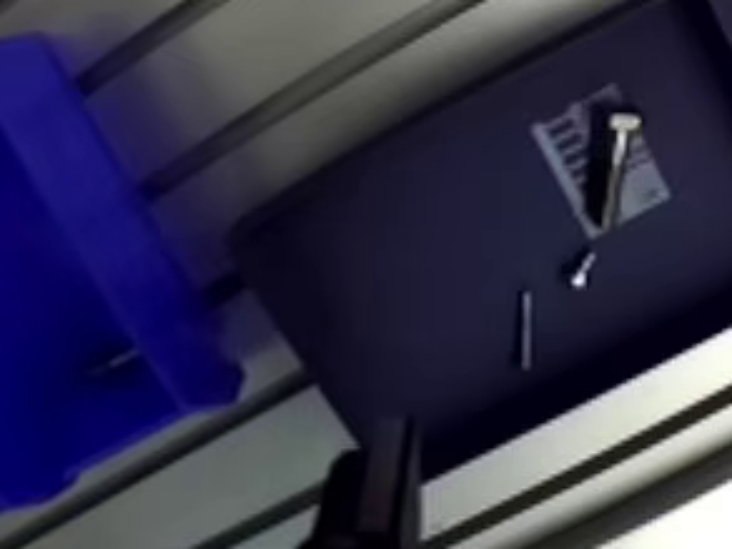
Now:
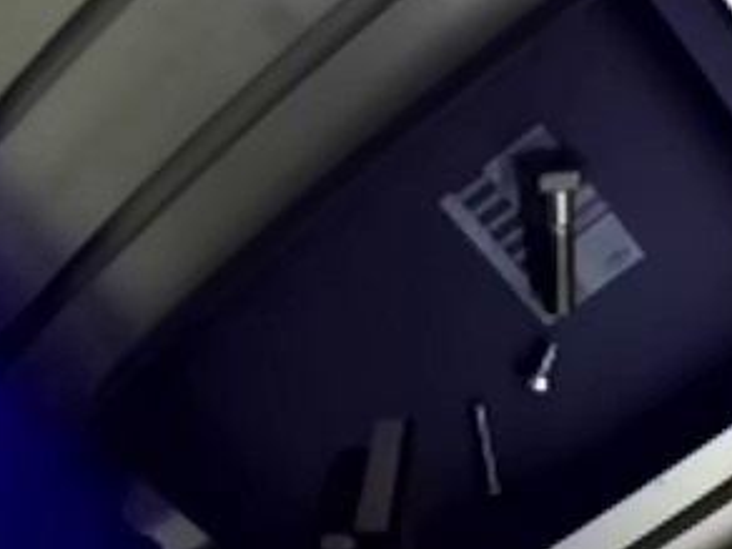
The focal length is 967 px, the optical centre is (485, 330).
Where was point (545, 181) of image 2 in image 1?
[614, 120]
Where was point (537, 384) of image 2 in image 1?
[576, 280]
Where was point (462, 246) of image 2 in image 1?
[539, 164]
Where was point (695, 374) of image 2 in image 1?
[694, 299]
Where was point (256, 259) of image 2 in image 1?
[397, 136]
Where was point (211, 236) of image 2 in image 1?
[350, 125]
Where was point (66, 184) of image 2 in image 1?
[245, 62]
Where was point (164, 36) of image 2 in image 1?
out of view
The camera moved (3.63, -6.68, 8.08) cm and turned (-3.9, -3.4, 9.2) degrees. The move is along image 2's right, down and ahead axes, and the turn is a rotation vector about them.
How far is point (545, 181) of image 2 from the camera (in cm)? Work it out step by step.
Match in image 1: (614, 120)
Lens distortion: small
With the camera's turn undone = (614, 120) rotated by (3.9, 3.4, -9.2) degrees = (634, 25)
Parallax in y = 25 - 181 = -156 px
Pixels from centre = 25 - 330 = -305 px
Depth = (focal length × move down - pixels from centre × move ahead) / parallax = (967 × (-6.68) - (-305) × 8.08) / (-156) = (-6459.56 - (-2464.4)) / (-156) = -3995.16 / (-156) = 25.6 cm
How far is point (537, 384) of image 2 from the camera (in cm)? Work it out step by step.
Match in image 1: (576, 280)
Lens distortion: small
With the camera's turn undone = (576, 280) rotated by (3.9, 3.4, -9.2) degrees = (620, 195)
Parallax in y = 195 - 384 = -189 px
Pixels from centre = 195 - 330 = -135 px
Depth = (focal length × move down - pixels from centre × move ahead) / parallax = (967 × (-6.68) - (-135) × 8.08) / (-189) = (-6459.56 - (-1090.8)) / (-189) = -5368.76 / (-189) = 28.4 cm
